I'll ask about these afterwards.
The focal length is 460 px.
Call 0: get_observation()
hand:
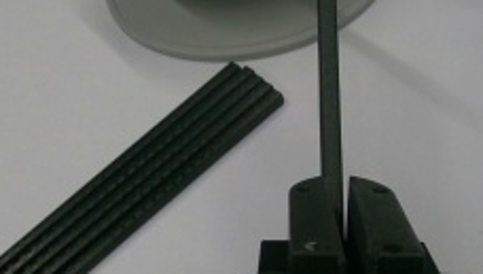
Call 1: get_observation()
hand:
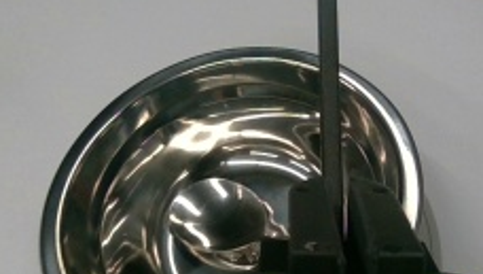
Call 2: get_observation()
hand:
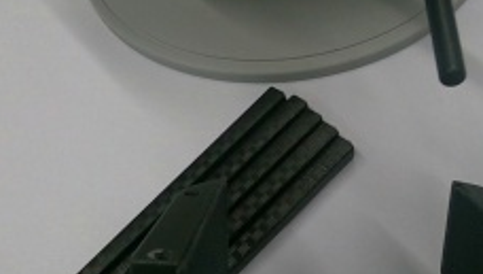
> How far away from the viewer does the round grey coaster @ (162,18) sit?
Roughly 0.169 metres.
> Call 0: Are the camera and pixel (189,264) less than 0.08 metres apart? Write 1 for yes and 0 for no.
0
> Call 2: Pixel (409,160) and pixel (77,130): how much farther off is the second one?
Roughly 0.027 metres.
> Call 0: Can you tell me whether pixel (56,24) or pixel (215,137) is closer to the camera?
Pixel (215,137).
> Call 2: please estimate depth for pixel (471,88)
Roughly 0.137 metres.
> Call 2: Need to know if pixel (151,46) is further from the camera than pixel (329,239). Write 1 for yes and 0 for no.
1
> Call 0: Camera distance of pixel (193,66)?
Roughly 0.227 metres.
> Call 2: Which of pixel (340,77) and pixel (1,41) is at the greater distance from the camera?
Pixel (1,41).
